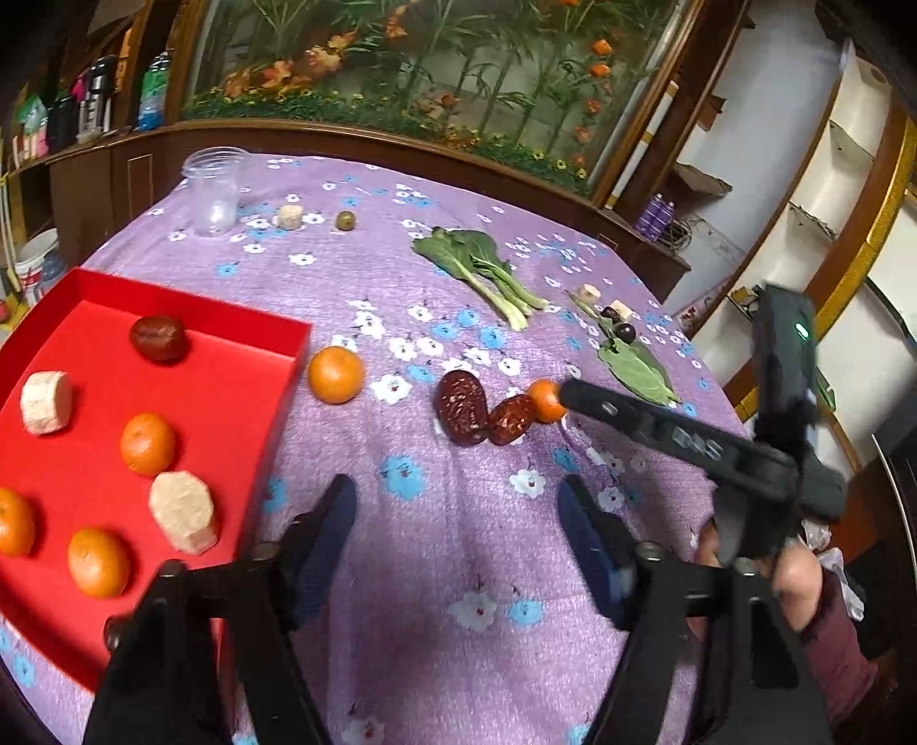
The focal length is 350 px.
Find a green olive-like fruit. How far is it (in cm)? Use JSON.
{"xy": [345, 220], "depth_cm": 35.8}
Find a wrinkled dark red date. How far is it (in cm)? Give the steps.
Pixel: (459, 399)
Endpoints: (455, 370), (466, 445)
Size in pixels = sqrt((466 - 455)^2 + (445 - 370)^2) = 76 px
Real size ≈ 4.9 cm
Distance = focal length * real size / size in pixels = 350 * 4.9 / 76 = 22.6 cm
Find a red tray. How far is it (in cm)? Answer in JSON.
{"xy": [227, 396], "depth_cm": 18.1}
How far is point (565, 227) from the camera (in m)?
0.69
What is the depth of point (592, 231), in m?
1.39
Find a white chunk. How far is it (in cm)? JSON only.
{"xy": [179, 497], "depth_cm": 11.3}
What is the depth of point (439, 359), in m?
0.27
